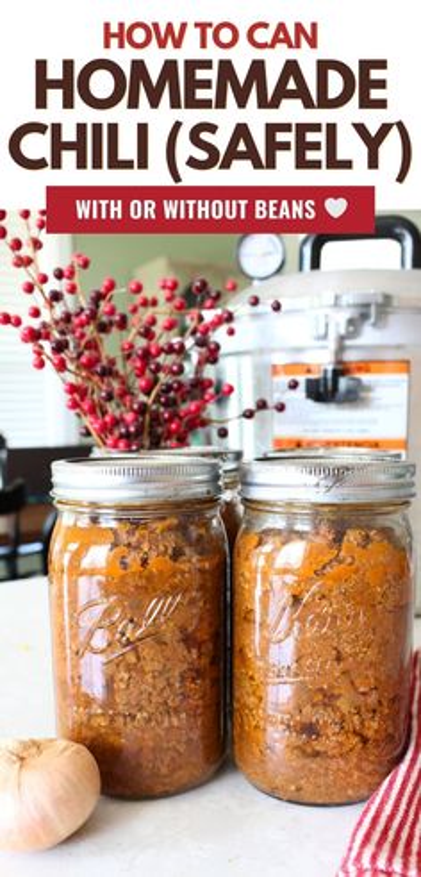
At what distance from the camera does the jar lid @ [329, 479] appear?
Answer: 0.572 metres
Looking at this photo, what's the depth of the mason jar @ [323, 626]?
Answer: 0.576 metres
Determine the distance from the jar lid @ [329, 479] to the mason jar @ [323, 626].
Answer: 0.075 metres
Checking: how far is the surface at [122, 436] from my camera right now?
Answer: 0.766 metres
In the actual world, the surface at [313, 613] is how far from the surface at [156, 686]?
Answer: 0.090 metres
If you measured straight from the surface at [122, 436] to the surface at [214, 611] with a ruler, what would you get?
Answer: 0.193 metres
